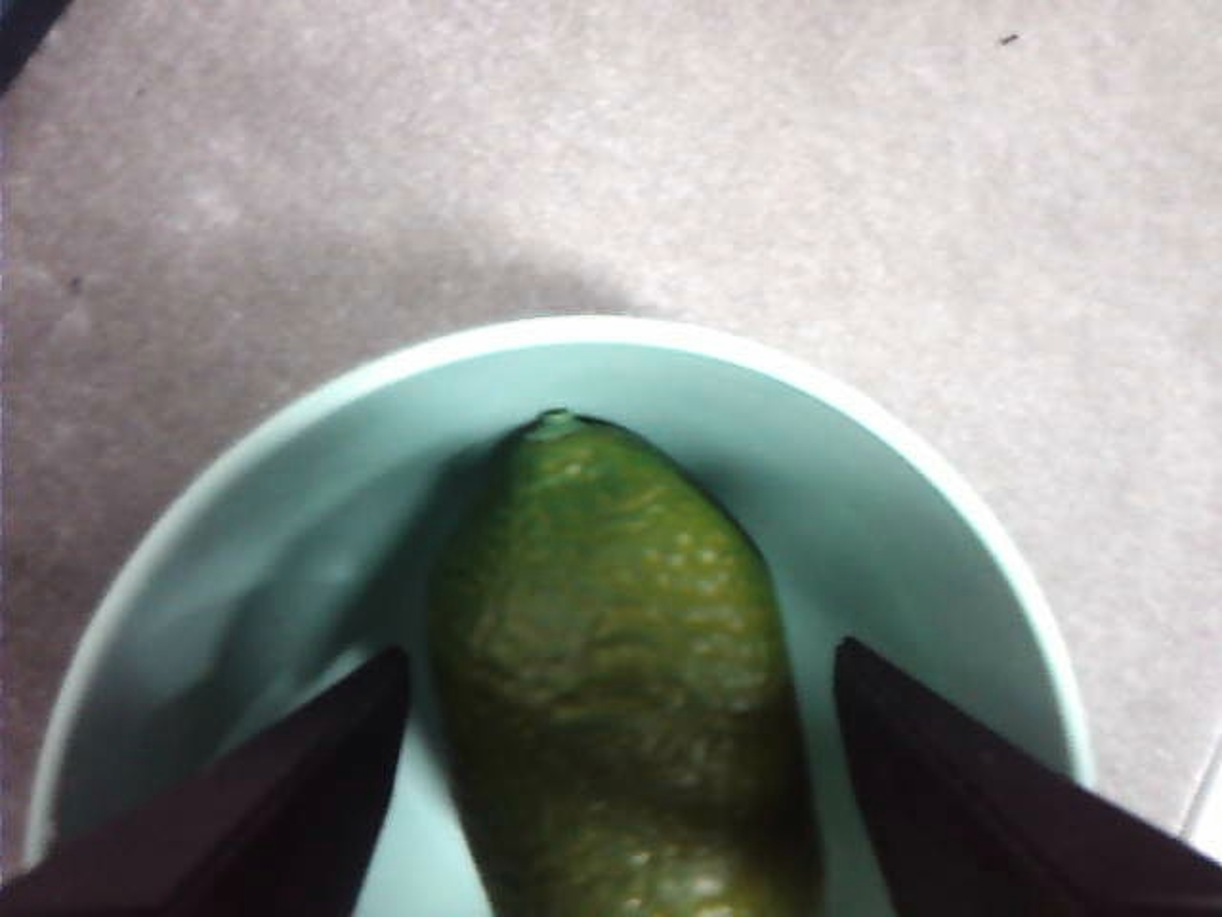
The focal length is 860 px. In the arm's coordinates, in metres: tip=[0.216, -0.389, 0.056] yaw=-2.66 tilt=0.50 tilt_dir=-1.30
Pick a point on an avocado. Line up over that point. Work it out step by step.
Avocado: pixel (617, 660)
Spot straight below the gripper: (632, 668)
Gap right in the picture: about -0.004 m
Gap up in the picture: about 0.003 m
Picture right, in the arm's axes = (cos(yaw), sin(yaw)) = (cos(-2.66), sin(-2.66)) = (-0.886, -0.463)
Picture up, in the arm's axes = (-sin(yaw), cos(yaw)) = (0.463, -0.886)
Move = gap right * picture right + gap up * picture up = -0.004 * (-0.886, -0.463) + 0.003 * (0.463, -0.886) = (0.005, -0.001) m
Target = tip + move = (0.216, -0.389) + (0.005, -0.001) = (0.221, -0.390) m
Length of the move = sqrt(0.005^2 + (-0.001)^2) = 0.005 m
Lined up before moving (within 0.02 m)? 0.005 < 0.02, so yes
